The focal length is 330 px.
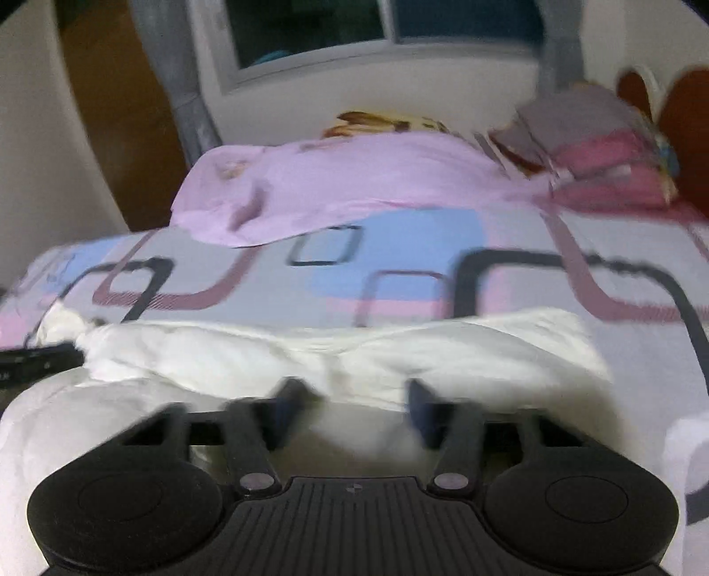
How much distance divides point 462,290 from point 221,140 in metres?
1.797

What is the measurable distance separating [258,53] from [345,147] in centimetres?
129.2

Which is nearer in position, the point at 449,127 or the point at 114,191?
the point at 449,127

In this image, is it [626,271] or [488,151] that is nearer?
[626,271]

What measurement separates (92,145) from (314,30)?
1688 mm

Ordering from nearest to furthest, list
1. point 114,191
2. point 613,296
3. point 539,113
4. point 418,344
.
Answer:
point 418,344 < point 613,296 < point 539,113 < point 114,191

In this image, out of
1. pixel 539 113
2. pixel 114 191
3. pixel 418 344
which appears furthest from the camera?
pixel 114 191

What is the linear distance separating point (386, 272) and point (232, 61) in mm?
1720

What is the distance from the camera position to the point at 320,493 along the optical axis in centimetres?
5.7

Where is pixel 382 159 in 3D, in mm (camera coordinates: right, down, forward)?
(50, -254, 533)

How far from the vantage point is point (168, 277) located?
0.342 metres

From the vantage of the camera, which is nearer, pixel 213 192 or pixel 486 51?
pixel 213 192

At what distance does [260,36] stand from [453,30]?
0.947 metres

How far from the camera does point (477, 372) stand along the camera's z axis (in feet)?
0.453

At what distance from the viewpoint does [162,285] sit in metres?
0.333

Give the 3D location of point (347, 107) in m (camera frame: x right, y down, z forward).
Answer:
(-0.029, -0.958, 1.394)

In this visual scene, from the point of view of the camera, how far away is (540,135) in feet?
3.079

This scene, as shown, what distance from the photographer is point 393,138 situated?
23.16 inches

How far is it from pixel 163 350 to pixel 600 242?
0.383 meters

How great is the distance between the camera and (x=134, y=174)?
1.699 m

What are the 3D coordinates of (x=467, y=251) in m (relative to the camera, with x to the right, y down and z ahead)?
(0.103, -0.049, 0.283)

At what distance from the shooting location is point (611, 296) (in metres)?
0.212

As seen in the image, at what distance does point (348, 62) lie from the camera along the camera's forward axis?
1.252 m
